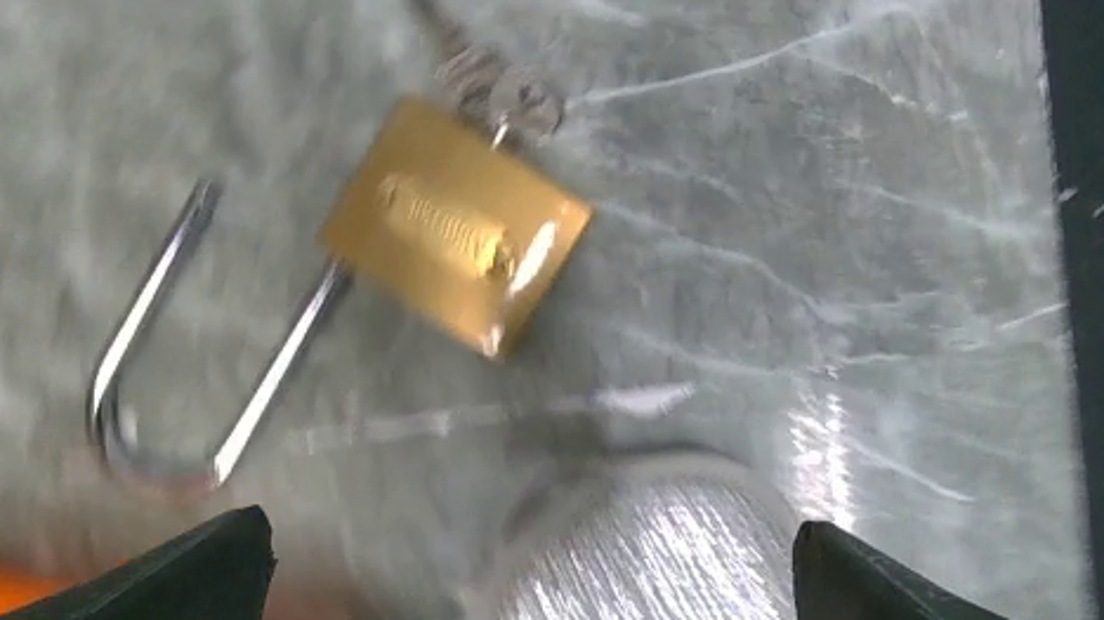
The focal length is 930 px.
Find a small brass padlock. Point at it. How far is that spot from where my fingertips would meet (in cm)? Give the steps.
Where the fingertips would meet: at (531, 542), depth ≈ 14.9 cm
Small brass padlock: at (442, 215), depth ≈ 22.7 cm
Forward = object depth − fingertip depth = 22.7 − 14.9 = 7.8 cm
Right of the fingertips ≈ -2.5 cm
Down from the fingertips ≈ -7.1 cm
Straight-line distance = √(forward² + right² + down²) = √(7.8² + (-2.5)² + (-7.1)²) = 10.8 cm
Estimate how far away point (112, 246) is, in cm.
24.4
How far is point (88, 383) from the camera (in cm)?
24.7
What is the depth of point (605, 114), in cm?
24.1
